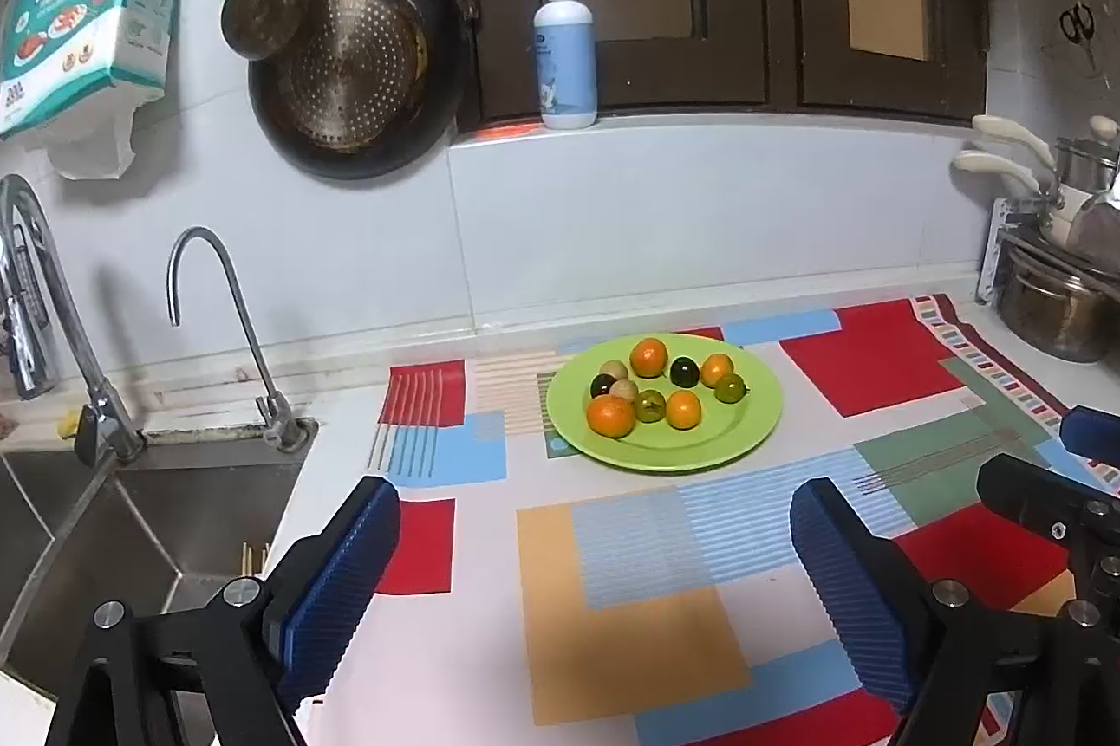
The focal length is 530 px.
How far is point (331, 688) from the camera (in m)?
0.25
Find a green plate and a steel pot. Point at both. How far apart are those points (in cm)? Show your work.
Green plate: at (729, 431), depth ≈ 44.7 cm
Steel pot: at (1051, 310), depth ≈ 49.0 cm
Gap across the image ≈ 47.7 cm
Depth gap = 49.0 - 44.7 = 4.3 cm
Distance = √(gap across the image² + depth gap²) = √(47.7² + 4.3²) = 47.9 cm
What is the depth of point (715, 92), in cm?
55.8
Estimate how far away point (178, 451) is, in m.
0.48
